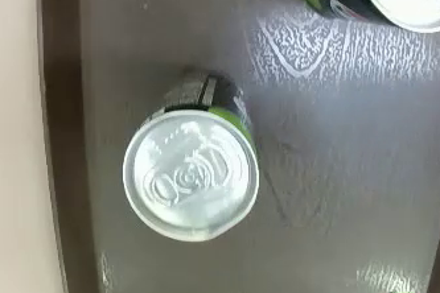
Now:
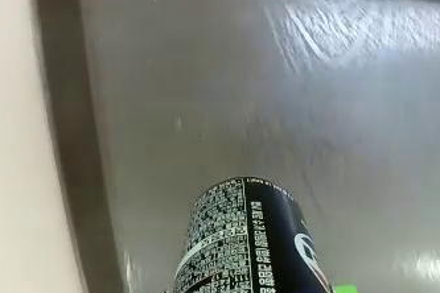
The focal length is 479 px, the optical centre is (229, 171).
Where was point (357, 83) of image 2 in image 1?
[318, 93]
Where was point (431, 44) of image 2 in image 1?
[385, 61]
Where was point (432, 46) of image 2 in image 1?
[387, 64]
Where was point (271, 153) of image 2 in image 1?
hidden
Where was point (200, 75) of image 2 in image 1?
[178, 77]
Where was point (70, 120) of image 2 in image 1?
[60, 110]
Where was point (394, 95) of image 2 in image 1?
[351, 106]
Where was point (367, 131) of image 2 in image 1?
[325, 137]
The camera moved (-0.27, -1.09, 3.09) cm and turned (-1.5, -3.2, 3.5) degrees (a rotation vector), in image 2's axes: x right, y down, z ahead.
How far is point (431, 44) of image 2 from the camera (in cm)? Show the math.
Same point in image 1: (385, 61)
Lens distortion: too large to triangulate
Depth by eye ≈ 24.4 cm
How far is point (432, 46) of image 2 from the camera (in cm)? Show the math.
Same point in image 1: (387, 64)
Lens distortion: too large to triangulate
Depth by eye ≈ 24.5 cm
